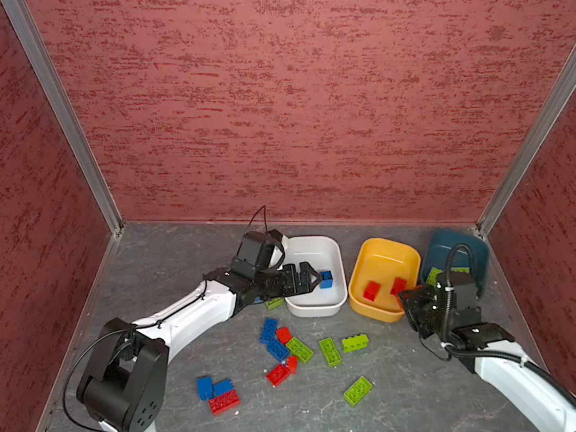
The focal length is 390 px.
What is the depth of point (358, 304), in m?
0.979
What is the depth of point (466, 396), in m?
0.898
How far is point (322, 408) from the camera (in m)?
0.871
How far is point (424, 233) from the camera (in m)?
1.237
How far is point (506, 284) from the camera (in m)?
1.167
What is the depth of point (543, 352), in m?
1.009
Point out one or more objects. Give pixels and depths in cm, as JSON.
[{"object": "green lego brick tilted", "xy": [298, 348], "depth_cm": 94.5}, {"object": "green lego brick", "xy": [357, 392], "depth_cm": 88.2}, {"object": "green lego brick", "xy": [360, 341], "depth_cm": 95.5}, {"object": "blue lego brick small", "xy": [224, 386], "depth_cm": 89.1}, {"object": "green lego brick upright", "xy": [328, 347], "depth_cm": 95.4}]
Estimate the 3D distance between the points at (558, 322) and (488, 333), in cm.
48.1
